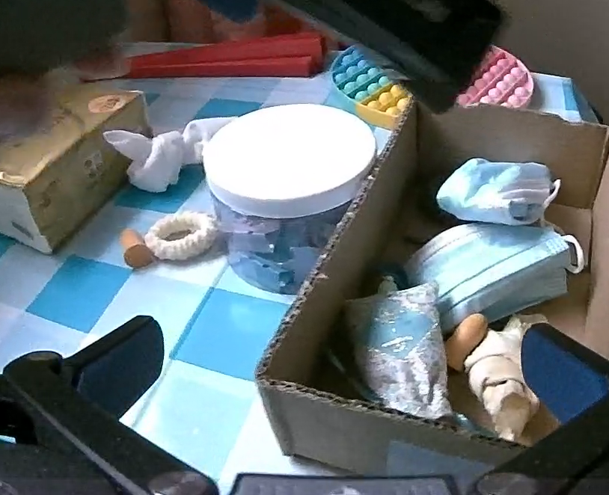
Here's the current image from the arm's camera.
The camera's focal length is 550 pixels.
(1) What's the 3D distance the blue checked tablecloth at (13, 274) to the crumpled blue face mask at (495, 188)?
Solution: 31.5 cm
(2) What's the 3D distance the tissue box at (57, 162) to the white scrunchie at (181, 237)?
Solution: 9.9 cm
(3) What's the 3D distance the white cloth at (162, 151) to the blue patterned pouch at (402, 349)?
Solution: 23.7 cm
